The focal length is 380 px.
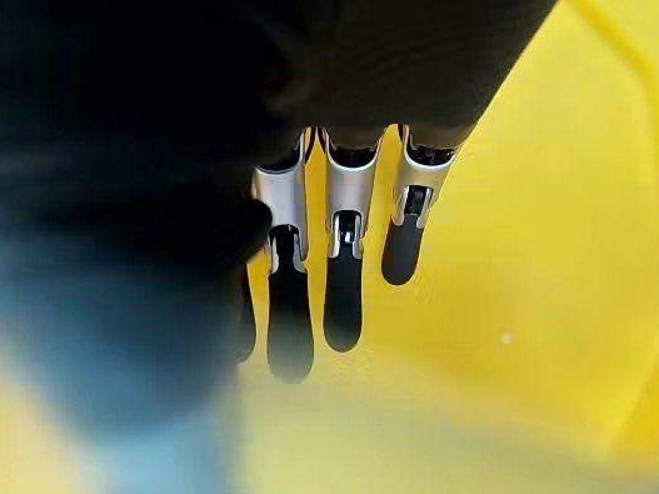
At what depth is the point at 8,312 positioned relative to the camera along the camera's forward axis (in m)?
0.053

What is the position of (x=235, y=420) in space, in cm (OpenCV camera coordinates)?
(-3.8, 7.0, 14.8)

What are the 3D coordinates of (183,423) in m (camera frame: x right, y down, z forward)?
(-0.032, 0.039, 0.080)

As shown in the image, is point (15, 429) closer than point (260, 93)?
No

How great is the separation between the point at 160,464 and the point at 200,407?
0.104 feet

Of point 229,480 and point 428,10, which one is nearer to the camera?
point 428,10

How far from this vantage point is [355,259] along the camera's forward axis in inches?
5.44

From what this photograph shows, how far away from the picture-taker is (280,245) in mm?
120

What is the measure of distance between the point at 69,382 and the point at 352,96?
0.069 meters

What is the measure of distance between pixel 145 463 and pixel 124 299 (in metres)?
0.058

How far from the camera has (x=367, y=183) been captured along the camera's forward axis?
12.1 cm

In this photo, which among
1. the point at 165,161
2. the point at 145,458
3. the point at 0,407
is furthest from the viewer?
the point at 0,407

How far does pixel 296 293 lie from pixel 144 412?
0.064 metres

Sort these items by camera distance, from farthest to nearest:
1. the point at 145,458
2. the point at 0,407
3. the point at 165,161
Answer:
the point at 0,407 > the point at 145,458 > the point at 165,161

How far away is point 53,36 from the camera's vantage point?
3.8 centimetres

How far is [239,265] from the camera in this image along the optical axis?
0.208 feet

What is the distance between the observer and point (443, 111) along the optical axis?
74mm

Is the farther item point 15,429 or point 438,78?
point 15,429

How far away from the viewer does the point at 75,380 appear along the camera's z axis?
63 millimetres

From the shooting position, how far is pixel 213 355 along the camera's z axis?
7.3 cm

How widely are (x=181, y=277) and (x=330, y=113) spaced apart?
0.129 ft

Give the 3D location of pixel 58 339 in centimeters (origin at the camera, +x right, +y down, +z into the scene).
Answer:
(-4.2, 1.4, 5.7)
